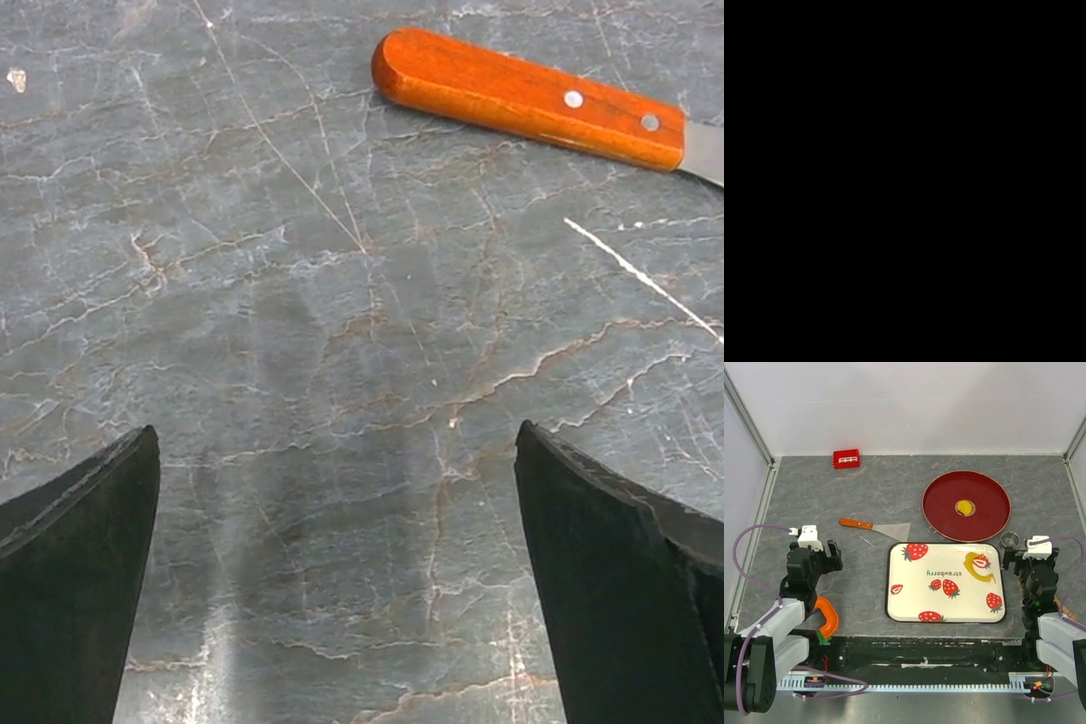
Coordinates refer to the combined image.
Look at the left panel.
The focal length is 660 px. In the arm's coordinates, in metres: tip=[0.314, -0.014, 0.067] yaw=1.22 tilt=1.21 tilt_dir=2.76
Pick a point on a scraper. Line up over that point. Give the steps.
Scraper: pixel (545, 106)
Where the gripper would land: (329, 481)
Offset right in the image ≈ 0.072 m
Offset up in the image ≈ 0.126 m
Image right, in the arm's axes = (cos(yaw), sin(yaw)) = (cos(1.22), sin(1.22)) = (0.344, 0.939)
Image up, in the arm's axes = (-sin(yaw), cos(yaw)) = (-0.939, 0.344)
Move = offset right × image right + offset up × image up = 0.072 × (0.344, 0.939) + 0.126 × (-0.939, 0.344) = (-0.094, 0.111) m
New position = tip + move = (0.314, -0.014) + (-0.094, 0.111) = (0.220, 0.097) m
Length of the move = √((-0.094)² + 0.111²) = 0.145 m
Lined up before moving (within 0.02 m)? 0.145 ≥ 0.02, so no
